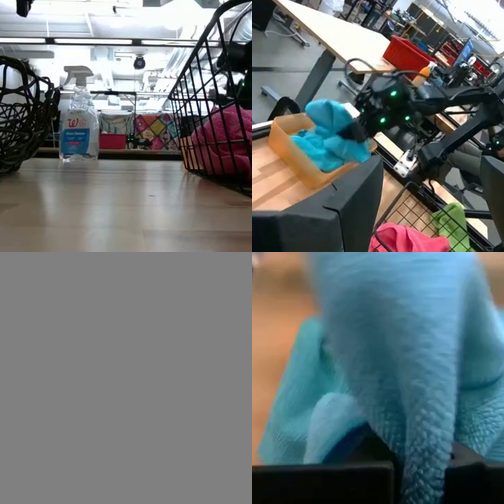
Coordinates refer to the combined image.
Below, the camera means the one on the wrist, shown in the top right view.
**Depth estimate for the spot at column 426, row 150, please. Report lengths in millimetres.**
Estimated at 723 mm.

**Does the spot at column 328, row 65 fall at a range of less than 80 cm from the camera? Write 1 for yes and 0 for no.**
0

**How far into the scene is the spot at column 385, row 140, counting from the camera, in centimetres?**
Looks like 88.9 cm.

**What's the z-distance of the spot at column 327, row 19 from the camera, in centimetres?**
About 187.6 cm.

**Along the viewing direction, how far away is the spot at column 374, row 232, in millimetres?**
Somewhere near 477 mm.

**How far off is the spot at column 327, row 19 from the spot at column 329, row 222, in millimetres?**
2054 mm

